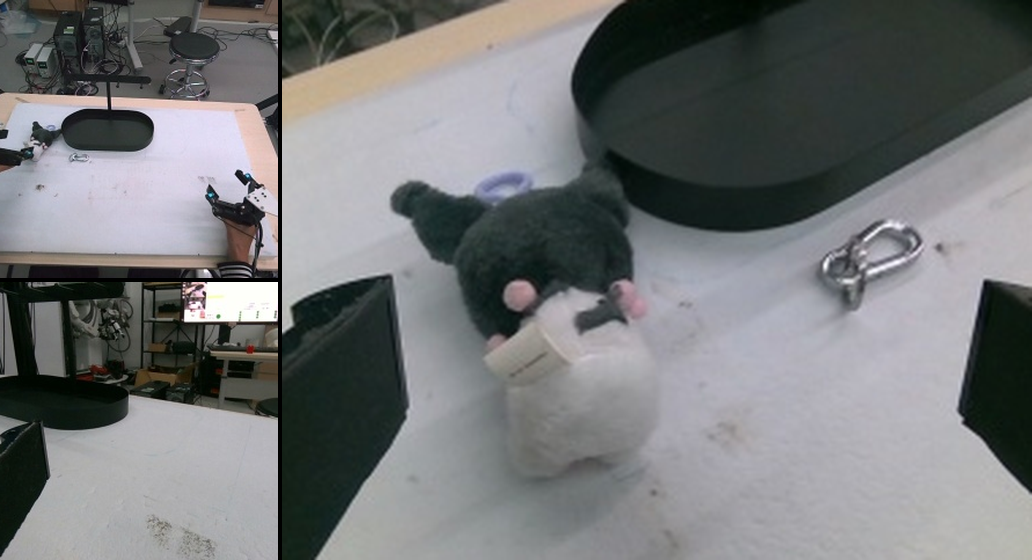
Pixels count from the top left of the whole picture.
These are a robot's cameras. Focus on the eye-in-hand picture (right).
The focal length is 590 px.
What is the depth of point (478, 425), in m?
0.217
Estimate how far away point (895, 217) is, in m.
0.264
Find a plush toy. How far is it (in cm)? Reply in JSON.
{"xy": [556, 320], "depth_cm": 17.7}
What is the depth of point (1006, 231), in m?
0.256
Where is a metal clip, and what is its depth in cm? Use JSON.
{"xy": [868, 261], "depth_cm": 25.1}
